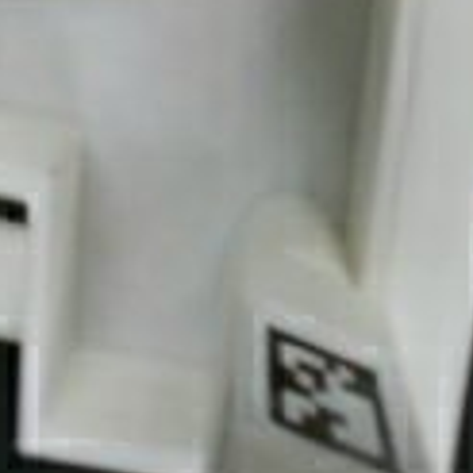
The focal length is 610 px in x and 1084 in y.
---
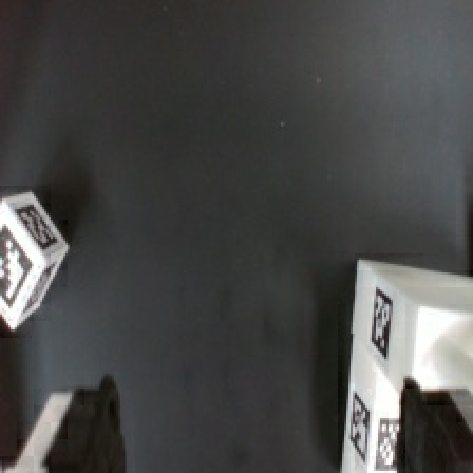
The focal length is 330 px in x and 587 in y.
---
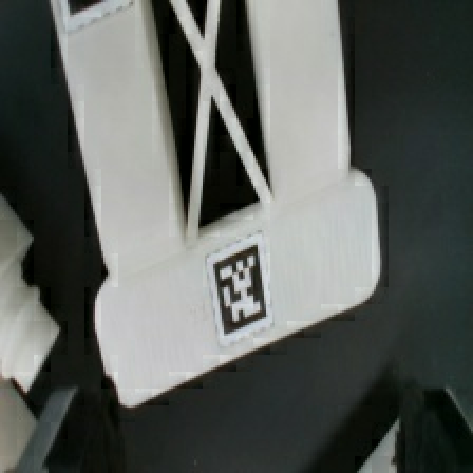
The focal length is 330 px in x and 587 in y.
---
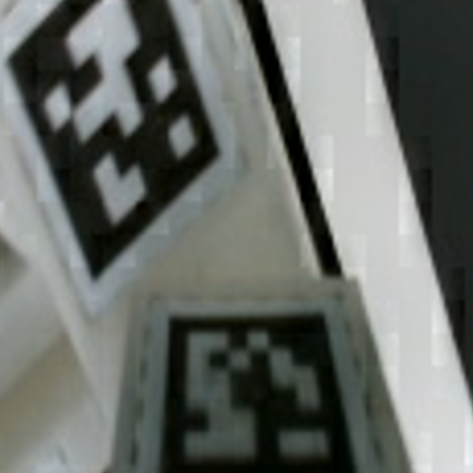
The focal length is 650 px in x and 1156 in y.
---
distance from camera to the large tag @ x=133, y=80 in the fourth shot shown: 8.2 centimeters
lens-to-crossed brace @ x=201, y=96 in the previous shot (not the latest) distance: 13.5 centimeters
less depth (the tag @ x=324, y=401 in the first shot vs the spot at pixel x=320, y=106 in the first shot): the tag @ x=324, y=401 in the first shot
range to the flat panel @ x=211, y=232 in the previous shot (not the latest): 14.3 centimeters
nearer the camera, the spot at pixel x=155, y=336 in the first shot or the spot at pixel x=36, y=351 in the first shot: the spot at pixel x=36, y=351 in the first shot
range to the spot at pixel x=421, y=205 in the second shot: 23.4 centimeters
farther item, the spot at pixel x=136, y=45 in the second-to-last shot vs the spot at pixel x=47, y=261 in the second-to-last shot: the spot at pixel x=47, y=261 in the second-to-last shot
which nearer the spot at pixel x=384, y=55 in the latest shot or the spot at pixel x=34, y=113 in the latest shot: the spot at pixel x=34, y=113 in the latest shot
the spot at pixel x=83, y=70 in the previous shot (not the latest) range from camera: 12.2 centimeters
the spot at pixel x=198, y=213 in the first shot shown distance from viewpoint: 15.0 centimeters
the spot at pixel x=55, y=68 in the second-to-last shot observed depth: 14.9 centimeters
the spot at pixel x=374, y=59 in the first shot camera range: 13.1 centimeters
